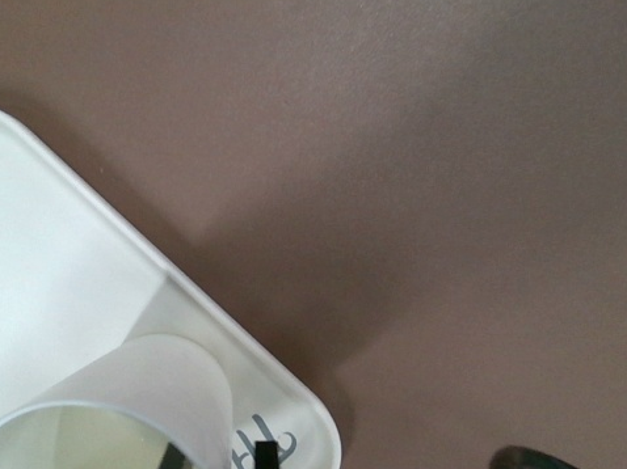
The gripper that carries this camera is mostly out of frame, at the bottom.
What lateral offset do the fingertips have to make up to be aligned with the cup?
Answer: 5.5 cm left
Is the gripper going to be short of the cup even after moving 1.6 cm in the direction it points? True or false?
Answer: true
